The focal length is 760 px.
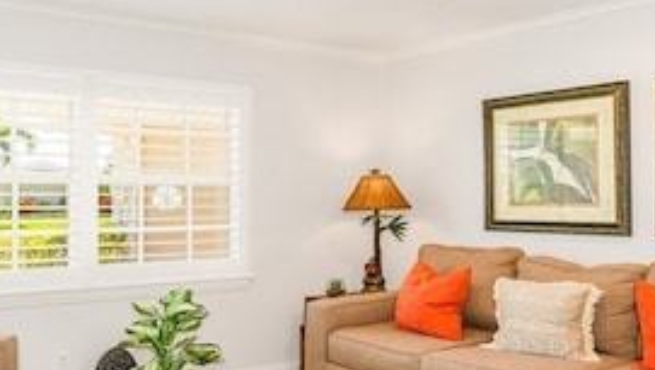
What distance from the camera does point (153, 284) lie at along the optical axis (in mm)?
4461

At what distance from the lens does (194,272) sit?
15.4 feet

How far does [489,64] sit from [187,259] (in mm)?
2258

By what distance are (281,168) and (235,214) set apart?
0.45 m

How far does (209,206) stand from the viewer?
480 cm

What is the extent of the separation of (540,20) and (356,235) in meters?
1.91

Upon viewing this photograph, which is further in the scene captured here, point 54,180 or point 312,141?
point 312,141

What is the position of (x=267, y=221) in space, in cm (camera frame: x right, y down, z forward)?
(-41, 25, 498)

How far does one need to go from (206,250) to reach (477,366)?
203 centimetres

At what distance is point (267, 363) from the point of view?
4.93 m

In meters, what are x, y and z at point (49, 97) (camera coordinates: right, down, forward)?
(-1.55, -0.48, 4.17)

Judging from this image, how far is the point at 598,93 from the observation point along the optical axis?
4272 millimetres

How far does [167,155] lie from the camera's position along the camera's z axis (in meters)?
4.62

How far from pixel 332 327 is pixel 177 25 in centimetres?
201

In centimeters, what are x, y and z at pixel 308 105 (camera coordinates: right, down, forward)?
(-14, -53, 521)

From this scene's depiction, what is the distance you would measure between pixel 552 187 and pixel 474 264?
654 mm

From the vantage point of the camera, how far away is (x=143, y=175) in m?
4.52

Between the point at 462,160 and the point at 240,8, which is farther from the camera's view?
the point at 462,160

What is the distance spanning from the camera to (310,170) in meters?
5.21

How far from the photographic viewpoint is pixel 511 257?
4.32 metres

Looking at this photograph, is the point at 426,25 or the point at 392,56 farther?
the point at 392,56
